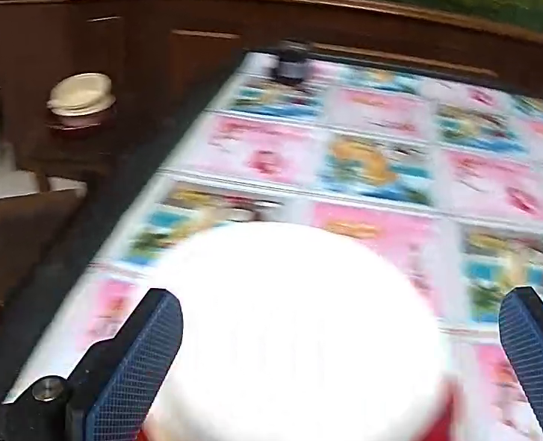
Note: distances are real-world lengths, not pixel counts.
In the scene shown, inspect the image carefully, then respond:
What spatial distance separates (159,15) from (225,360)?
57.89 inches

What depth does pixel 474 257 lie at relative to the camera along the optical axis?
388 mm

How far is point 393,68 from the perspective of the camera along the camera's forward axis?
75.4cm

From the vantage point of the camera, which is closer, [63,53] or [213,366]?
[213,366]

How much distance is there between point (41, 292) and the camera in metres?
0.335

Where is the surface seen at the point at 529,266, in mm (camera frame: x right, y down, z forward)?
(236, 48, 378)

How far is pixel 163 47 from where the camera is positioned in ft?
4.850

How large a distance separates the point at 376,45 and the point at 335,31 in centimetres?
13.7

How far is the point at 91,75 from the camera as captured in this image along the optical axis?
1.105 metres

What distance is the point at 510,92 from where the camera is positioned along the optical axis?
712 millimetres

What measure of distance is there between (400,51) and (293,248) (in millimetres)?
1265

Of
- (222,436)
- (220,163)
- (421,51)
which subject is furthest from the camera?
(421,51)

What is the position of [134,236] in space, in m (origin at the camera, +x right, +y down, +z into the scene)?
(-0.122, 0.016, 0.397)

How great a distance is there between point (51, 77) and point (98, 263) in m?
1.349

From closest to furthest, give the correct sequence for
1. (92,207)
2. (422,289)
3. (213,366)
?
(213,366), (422,289), (92,207)

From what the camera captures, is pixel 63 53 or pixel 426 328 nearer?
pixel 426 328

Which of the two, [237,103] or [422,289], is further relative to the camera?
[237,103]

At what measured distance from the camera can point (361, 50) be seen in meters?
1.354

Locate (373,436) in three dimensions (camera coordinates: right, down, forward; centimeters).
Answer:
(3.7, 8.6, 16.5)

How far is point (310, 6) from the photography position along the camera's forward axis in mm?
1297

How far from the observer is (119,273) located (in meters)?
0.361

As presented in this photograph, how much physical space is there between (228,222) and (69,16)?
127.1cm

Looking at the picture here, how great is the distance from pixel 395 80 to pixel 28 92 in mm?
1378
